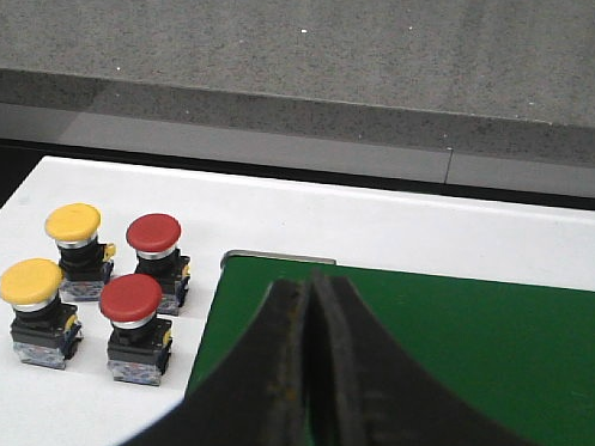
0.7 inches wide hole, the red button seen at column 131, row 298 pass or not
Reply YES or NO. NO
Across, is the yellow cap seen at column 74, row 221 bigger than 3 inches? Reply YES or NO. NO
